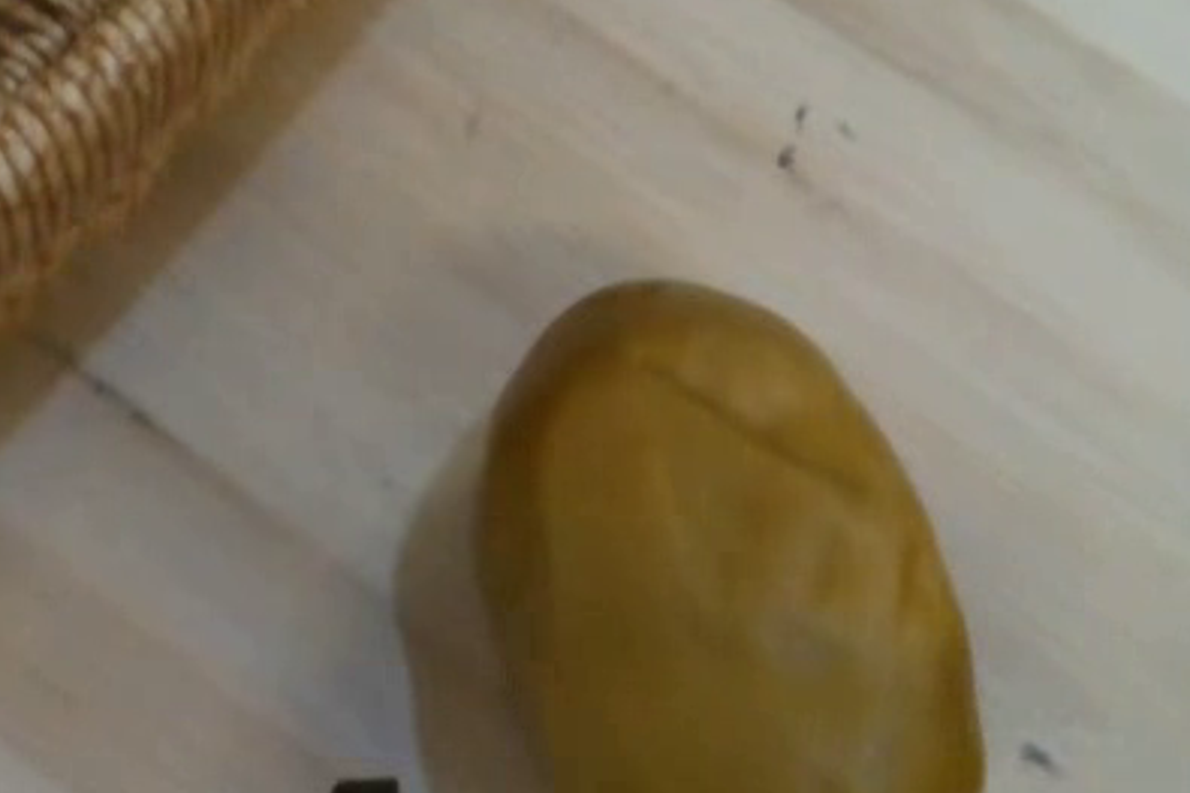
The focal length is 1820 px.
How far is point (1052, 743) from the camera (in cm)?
25.3
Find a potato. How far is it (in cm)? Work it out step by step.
Pixel: (730, 640)
Opposite edges: (516, 720), (943, 561)
Span in pixels = sqrt((943 - 516)**2 + (720 - 561)**2) = 456 px
Actual span ~ 5.3 cm
Distance = focal length * actual span / span in pixels = 1820 * 5.3 / 456 = 21.2 cm
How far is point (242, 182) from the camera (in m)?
0.277
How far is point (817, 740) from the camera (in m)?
0.199
